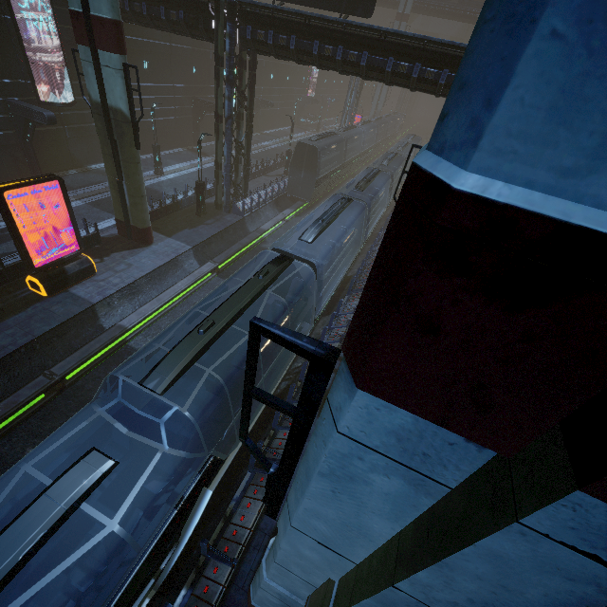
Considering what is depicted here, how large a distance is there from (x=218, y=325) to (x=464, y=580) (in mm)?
6168

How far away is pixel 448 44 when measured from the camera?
46.8ft

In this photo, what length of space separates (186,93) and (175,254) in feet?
80.0

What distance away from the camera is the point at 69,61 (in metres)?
22.0

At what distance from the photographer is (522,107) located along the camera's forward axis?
33.3 inches

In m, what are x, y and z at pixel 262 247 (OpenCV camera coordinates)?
(-3.11, -4.26, 22.91)

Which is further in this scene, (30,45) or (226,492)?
(30,45)

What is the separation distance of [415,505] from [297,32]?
20.8 m

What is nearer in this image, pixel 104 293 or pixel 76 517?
pixel 76 517

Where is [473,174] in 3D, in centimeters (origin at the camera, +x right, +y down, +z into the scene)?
(54, -41, 97)

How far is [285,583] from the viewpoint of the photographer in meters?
4.85

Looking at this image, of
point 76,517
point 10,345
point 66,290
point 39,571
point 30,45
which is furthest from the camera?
point 30,45

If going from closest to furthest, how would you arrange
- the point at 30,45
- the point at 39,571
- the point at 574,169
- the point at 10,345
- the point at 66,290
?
the point at 574,169, the point at 39,571, the point at 10,345, the point at 66,290, the point at 30,45

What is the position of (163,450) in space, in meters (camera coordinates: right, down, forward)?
(-2.66, 2.78, 5.77)

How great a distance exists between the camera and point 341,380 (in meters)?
1.94

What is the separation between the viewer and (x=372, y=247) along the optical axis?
2127 centimetres

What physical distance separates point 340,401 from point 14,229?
15.5m

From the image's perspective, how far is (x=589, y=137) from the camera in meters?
0.82

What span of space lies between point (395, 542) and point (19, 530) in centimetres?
523

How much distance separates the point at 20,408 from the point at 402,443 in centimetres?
1369

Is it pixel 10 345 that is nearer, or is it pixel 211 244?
pixel 10 345

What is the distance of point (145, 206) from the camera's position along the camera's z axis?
1703 cm

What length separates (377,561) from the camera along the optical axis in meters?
3.68
